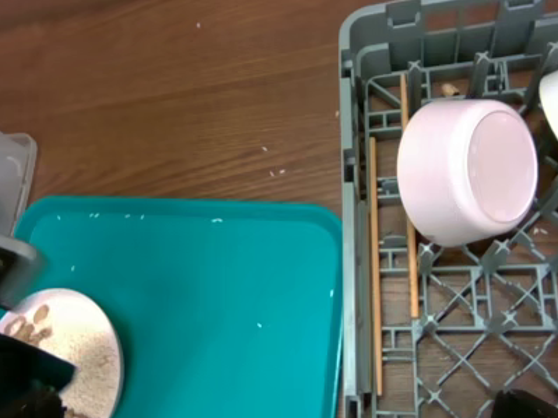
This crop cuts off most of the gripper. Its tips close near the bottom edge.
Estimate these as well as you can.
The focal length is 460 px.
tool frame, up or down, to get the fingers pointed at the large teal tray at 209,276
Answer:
It's down.
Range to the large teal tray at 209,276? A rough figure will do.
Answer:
About 0.48 m.
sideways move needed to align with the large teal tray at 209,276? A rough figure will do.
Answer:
Just about 0.08 m to the left.
